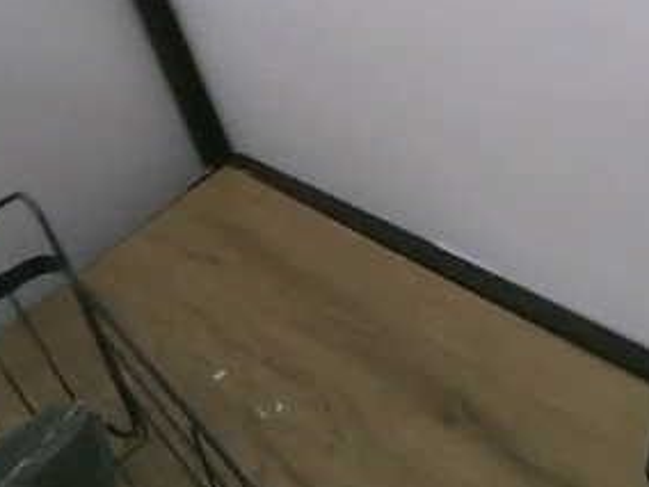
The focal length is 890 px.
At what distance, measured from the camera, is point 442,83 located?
58.7 centimetres

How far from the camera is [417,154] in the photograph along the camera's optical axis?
0.665m

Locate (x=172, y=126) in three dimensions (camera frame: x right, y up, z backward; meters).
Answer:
(-0.153, 0.119, -0.903)

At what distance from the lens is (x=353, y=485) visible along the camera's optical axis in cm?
57.0

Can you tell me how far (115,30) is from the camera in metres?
0.822

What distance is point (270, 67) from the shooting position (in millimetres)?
753

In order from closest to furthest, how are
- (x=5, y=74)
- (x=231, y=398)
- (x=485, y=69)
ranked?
(x=485, y=69), (x=231, y=398), (x=5, y=74)

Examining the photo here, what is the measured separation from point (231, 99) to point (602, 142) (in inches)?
17.12

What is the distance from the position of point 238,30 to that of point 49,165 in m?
0.224

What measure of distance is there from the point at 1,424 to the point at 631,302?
0.465 m

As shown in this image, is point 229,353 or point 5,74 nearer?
point 229,353

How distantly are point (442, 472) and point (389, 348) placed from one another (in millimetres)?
110

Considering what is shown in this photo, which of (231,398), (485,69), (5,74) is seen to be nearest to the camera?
(485,69)

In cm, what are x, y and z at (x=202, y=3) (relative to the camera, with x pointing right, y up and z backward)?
(-10.8, 21.3, -77.6)

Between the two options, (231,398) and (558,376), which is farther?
(231,398)

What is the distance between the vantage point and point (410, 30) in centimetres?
57.8

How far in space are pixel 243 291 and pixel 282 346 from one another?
0.076 metres

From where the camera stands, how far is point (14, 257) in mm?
850

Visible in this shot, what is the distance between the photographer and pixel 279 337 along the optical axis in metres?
0.684

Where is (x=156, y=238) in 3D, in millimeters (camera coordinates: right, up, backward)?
(-151, 6, -820)

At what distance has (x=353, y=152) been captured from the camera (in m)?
0.736

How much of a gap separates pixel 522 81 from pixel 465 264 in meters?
0.204
